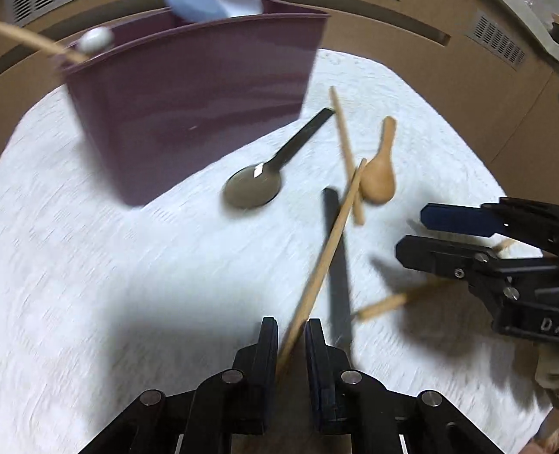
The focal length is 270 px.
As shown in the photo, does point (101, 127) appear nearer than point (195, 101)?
Yes

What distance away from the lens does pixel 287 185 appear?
183mm

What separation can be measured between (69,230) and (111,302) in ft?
0.224

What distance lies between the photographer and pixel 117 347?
0.108 metres

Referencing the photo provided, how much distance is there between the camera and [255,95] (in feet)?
0.555

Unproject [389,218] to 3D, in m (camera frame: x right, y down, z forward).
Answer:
(0.079, -0.008, 0.180)

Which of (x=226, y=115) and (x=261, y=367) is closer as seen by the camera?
(x=261, y=367)

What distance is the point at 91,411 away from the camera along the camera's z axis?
8.5cm

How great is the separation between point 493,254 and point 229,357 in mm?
140

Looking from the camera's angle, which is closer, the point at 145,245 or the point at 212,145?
the point at 145,245

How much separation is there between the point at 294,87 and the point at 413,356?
210mm

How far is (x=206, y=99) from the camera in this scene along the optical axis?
0.461 feet

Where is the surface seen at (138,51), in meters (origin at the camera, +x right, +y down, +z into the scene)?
(-0.063, -0.080, 0.087)

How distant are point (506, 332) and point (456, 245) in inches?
2.12

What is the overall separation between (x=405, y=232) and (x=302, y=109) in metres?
0.155

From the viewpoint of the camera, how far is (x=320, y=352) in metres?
0.086

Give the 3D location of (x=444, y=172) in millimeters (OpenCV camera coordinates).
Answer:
(166, -60, 229)

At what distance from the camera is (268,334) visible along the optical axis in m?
0.104

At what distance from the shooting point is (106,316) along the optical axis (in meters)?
0.116

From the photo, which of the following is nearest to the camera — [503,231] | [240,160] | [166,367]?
[166,367]

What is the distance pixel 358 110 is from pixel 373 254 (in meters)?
0.183

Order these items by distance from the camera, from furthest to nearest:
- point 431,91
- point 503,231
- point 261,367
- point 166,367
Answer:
point 431,91 → point 503,231 → point 166,367 → point 261,367

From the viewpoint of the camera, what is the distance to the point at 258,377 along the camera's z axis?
8.0 centimetres
